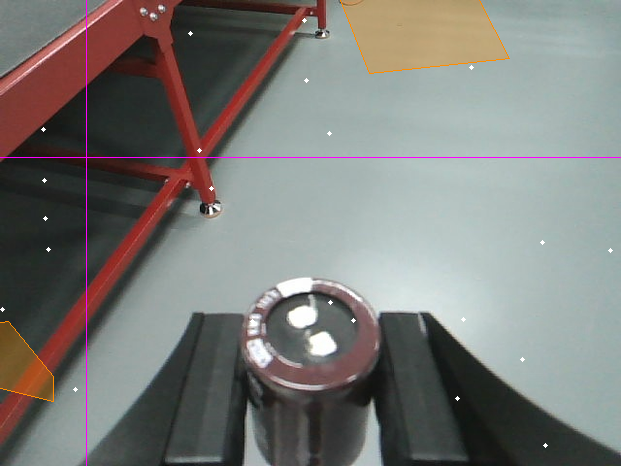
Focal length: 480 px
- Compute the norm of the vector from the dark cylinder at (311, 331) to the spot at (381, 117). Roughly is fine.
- Approximately 1.9 m.
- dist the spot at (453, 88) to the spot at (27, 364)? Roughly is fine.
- Approximately 1.8 m.
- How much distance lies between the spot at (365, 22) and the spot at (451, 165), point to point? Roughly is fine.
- Approximately 1.1 m.
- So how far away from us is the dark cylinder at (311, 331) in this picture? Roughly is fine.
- Approximately 0.1 m.
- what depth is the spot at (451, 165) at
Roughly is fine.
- Approximately 1.7 m.
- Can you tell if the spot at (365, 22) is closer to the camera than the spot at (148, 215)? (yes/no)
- No.
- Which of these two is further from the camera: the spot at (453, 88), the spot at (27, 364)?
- The spot at (453, 88).
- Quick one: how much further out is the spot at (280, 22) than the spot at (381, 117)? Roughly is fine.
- Approximately 0.6 m.
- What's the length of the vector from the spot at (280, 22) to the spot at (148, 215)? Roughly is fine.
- Approximately 1.5 m.
